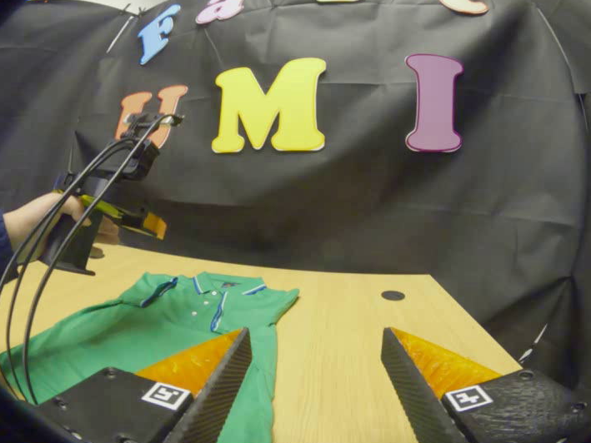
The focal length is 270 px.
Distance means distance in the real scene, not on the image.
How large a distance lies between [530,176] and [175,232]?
3.517ft

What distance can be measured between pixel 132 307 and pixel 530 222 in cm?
94.2

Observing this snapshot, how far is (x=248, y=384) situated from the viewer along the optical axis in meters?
0.281

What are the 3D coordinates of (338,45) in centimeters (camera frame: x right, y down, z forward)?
(10.8, -56.7, 58.9)

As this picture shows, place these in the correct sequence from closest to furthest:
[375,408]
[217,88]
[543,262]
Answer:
[375,408], [543,262], [217,88]

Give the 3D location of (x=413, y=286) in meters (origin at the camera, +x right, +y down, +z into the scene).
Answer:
(0.287, 0.186, 0.594)

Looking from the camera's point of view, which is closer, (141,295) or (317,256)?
(141,295)

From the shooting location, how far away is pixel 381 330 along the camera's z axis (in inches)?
16.30

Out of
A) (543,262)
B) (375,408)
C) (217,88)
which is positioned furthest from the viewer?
(217,88)

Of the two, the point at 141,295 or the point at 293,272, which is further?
the point at 293,272

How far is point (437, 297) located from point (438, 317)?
0.098 m

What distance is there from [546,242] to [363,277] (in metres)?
0.515

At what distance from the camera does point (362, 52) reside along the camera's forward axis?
571 millimetres

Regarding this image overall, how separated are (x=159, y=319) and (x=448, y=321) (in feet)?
1.791

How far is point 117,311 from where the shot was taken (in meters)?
0.410

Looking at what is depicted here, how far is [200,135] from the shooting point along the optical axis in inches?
29.76

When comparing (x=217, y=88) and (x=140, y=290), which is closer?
(x=140, y=290)

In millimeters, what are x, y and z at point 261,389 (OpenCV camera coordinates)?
(-49, 239, 270)

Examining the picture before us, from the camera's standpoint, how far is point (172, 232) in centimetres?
83.1

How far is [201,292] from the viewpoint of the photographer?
0.532 metres

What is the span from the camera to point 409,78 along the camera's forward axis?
21.15 inches

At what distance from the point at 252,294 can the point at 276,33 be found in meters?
0.853

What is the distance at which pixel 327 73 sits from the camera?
0.613 metres
